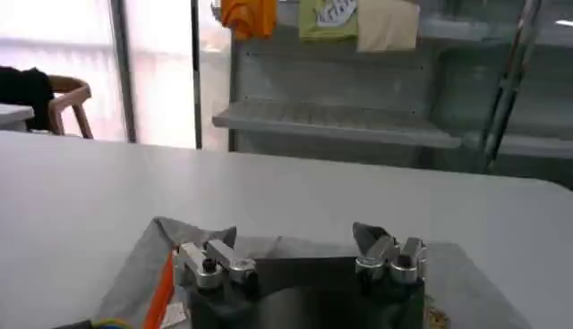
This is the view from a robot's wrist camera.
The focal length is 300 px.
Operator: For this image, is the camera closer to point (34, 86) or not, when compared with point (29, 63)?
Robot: yes
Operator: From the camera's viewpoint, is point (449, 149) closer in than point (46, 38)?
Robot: yes
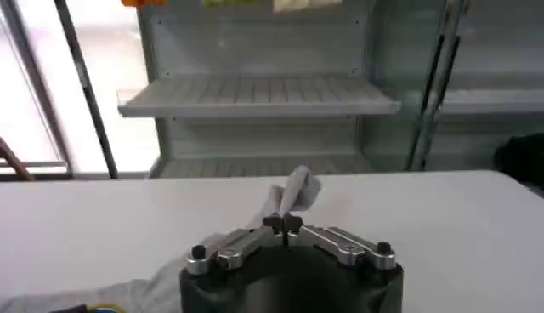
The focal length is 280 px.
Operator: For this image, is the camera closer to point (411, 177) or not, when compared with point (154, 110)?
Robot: yes
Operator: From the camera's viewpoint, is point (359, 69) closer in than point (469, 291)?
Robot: no
